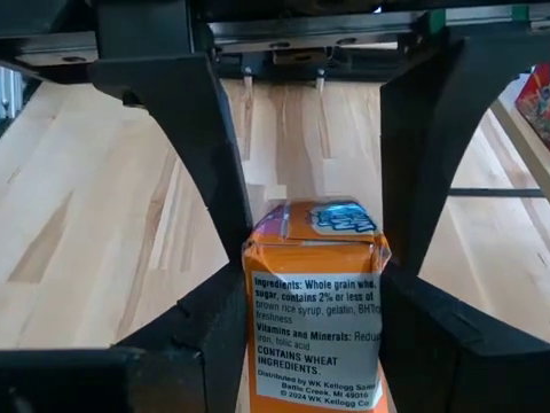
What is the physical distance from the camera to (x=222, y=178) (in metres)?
0.10

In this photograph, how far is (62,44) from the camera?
0.10 metres

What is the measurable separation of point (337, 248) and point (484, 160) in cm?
45.1

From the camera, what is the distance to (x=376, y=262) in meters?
0.09

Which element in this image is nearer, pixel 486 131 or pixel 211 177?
pixel 211 177

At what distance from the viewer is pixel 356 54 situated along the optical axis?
1.964 ft

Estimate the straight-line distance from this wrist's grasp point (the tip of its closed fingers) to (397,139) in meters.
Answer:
0.05

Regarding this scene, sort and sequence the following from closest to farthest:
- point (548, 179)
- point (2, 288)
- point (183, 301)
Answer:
point (183, 301) < point (548, 179) < point (2, 288)

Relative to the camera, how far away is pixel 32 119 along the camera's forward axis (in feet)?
1.62

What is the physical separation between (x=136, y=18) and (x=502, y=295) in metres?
0.38

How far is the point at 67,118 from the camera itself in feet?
1.63

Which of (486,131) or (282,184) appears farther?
(486,131)

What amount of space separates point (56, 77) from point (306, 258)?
0.351 ft

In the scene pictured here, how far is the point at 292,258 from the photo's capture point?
9.1 centimetres

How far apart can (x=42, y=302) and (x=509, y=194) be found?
496 mm

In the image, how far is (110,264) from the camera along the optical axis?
1.159 feet

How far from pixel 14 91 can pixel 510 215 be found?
2.119 ft

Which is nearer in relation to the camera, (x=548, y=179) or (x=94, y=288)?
(x=548, y=179)

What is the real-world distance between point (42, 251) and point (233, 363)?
35.3 centimetres

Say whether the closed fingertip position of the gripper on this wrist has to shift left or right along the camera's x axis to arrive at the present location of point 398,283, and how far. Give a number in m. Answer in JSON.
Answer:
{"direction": "right", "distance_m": 0.017}

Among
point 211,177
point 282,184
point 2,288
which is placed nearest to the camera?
point 211,177

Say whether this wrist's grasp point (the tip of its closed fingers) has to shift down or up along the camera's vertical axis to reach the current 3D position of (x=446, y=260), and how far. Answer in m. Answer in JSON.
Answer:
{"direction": "down", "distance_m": 0.035}

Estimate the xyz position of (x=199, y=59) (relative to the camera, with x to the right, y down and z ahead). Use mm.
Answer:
(-17, -34, 85)

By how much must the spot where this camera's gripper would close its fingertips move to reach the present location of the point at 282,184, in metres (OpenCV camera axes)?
(-0.002, -0.044, 0.318)

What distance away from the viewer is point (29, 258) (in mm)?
354

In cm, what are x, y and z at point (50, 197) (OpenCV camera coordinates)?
(-24.6, -0.9, 40.5)

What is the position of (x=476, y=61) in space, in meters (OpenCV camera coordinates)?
(0.049, -0.035, 0.090)
